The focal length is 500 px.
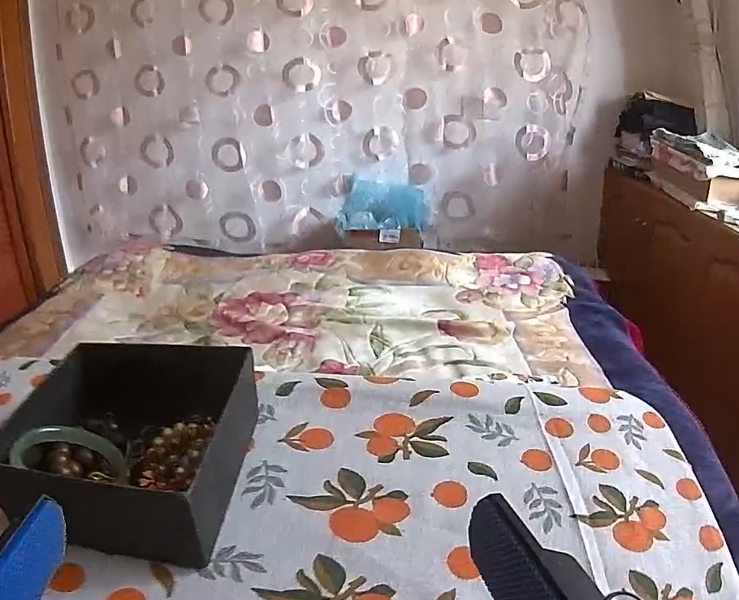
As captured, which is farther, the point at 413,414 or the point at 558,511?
the point at 413,414

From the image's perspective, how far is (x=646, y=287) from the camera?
1.698 metres

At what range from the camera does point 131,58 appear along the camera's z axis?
1.787 metres

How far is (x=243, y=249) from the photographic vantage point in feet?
7.051

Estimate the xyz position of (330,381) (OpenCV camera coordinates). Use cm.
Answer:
(-2.8, 5.9, 36.1)

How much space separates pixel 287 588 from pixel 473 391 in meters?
0.196

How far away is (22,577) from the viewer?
0.069 metres

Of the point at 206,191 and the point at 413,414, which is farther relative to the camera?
the point at 206,191

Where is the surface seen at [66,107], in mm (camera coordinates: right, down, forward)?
(-1304, -925, 1842)

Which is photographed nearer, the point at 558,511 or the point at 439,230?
the point at 558,511

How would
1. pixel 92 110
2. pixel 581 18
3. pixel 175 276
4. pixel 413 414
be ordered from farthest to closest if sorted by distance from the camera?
pixel 92 110
pixel 581 18
pixel 175 276
pixel 413 414

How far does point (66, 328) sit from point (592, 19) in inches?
87.41

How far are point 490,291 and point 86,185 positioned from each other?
5.968 feet

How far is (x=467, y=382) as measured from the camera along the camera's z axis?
0.362 metres

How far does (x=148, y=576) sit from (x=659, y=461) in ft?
1.065

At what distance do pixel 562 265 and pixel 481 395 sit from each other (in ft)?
3.812

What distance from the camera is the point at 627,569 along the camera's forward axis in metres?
0.214

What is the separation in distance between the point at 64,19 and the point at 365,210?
1616 mm

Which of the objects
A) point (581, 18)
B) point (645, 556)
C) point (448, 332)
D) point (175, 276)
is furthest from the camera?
point (581, 18)

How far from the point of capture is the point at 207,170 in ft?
6.585

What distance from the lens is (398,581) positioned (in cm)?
21.3

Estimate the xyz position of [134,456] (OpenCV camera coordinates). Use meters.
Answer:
(-0.143, 0.096, 0.273)

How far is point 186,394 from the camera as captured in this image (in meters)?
0.304
